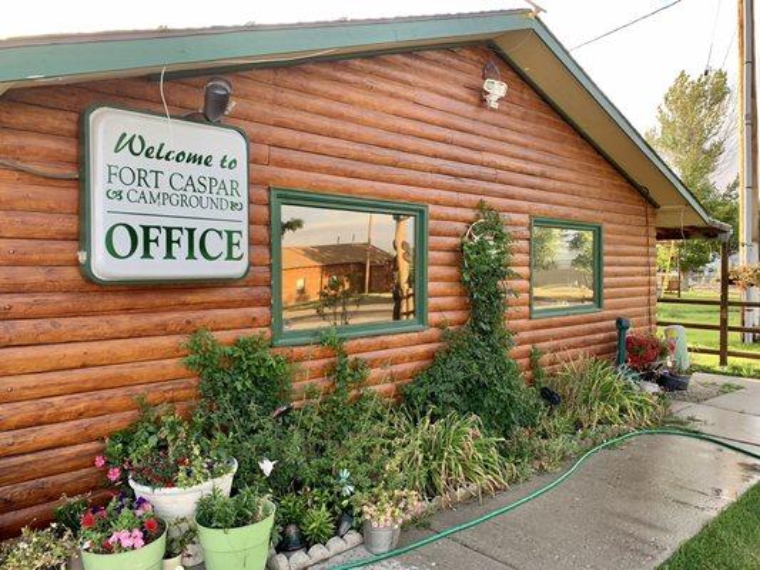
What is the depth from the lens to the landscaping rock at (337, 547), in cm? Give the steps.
Opposite edges: (328, 551), (345, 541)
True span parallel to the image plane ≈ 12.4 cm
Apparent span = √((345 − 328)² + (551 − 541)²) = 20 px
Focal length ≈ 550 px
Distance = focal length × true span / apparent span = 550 × 12.4 / 20 = 341.0 cm
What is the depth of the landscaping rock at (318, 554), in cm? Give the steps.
Opposite edges: (309, 557), (328, 550)
True span parallel to the image plane ≈ 12.4 cm
Apparent span = √((328 − 309)² + (557 − 550)²) = 20 px
Distance = focal length × true span / apparent span = 550 × 12.4 / 20 = 341.0 cm
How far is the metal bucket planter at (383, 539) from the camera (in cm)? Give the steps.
Opposite edges: (362, 533), (400, 533)
True span parallel to the image plane ≈ 24.0 cm
Apparent span = 400 − 362 = 38 px
Distance = focal length × true span / apparent span = 550 × 24.0 / 38 = 347.4 cm
